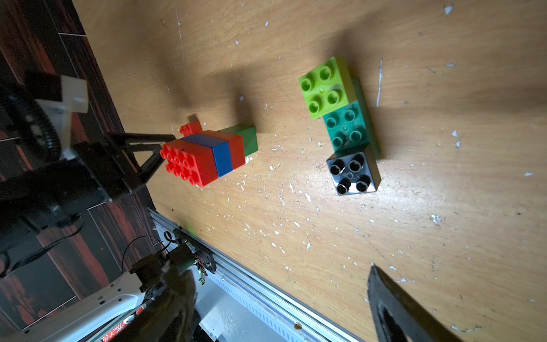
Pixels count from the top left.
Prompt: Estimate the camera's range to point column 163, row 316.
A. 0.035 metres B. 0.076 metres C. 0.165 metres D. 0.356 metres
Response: B.

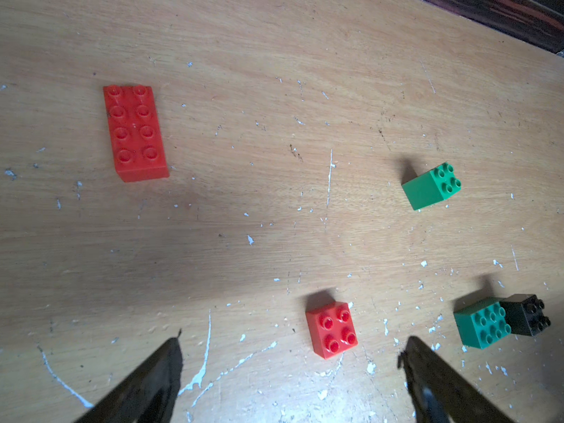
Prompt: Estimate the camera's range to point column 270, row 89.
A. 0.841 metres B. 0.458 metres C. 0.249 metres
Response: C.

